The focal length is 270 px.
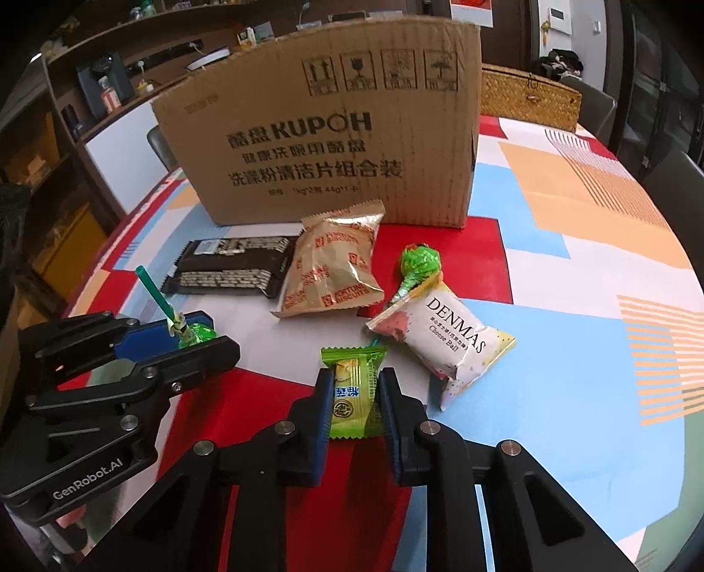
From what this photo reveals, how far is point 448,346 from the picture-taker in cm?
11.2

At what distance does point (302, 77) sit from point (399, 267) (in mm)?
133

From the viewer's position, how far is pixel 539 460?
0.312 feet

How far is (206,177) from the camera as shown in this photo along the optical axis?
18.3 cm

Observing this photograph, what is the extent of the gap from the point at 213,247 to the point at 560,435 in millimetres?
269

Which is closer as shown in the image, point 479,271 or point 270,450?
point 270,450

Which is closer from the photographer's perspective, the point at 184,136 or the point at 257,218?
the point at 184,136

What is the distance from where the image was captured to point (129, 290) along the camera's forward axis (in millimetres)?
217

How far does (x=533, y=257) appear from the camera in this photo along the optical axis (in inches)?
6.47

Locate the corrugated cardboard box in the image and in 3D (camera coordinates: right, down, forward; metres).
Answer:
(325, 128), at (-0.018, -0.104, 0.136)

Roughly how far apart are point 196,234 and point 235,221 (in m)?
0.057

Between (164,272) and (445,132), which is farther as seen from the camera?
(164,272)

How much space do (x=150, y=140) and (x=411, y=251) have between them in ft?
2.872

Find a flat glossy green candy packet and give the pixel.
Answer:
[353, 391]

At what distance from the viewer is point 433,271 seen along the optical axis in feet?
0.488

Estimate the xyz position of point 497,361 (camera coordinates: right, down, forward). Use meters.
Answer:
(0.076, 0.031, 0.129)

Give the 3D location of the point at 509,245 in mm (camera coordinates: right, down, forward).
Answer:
(112, -42, 173)

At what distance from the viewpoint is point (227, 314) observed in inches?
6.86

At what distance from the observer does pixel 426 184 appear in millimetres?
158
